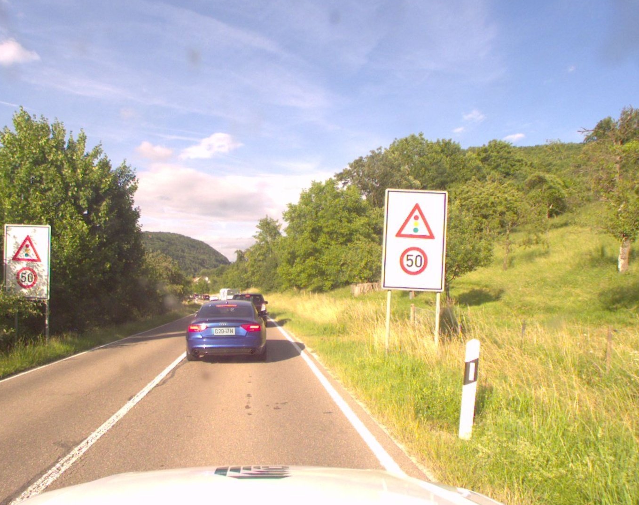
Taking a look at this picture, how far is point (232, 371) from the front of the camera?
8.55 metres

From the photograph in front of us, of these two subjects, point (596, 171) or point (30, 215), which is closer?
point (30, 215)

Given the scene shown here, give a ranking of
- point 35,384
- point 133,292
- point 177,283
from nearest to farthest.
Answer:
point 35,384, point 133,292, point 177,283

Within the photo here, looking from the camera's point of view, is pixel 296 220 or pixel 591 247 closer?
pixel 591 247

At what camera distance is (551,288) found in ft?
77.7

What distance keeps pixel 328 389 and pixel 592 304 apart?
1452cm

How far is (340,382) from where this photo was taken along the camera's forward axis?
25.6 ft

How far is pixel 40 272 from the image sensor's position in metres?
11.2

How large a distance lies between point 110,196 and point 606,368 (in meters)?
17.6

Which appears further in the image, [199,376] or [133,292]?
[133,292]

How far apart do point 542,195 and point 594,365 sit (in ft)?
138

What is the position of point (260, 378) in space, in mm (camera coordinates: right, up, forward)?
(-1108, -2225, 7939)

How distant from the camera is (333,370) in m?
8.83

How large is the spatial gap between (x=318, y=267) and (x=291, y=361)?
34.7m

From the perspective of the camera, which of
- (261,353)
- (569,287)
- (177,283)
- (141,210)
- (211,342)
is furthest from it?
(177,283)

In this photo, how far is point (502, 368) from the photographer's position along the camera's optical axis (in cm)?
766

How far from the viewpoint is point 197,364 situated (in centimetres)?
937

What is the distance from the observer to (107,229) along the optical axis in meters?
17.7

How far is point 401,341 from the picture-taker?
991cm

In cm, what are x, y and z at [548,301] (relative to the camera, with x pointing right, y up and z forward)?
(863, -195, 1935)

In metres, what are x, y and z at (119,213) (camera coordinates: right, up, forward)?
(-8.63, 1.65, 18.50)

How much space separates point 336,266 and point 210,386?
123ft

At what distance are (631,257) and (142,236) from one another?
25427mm
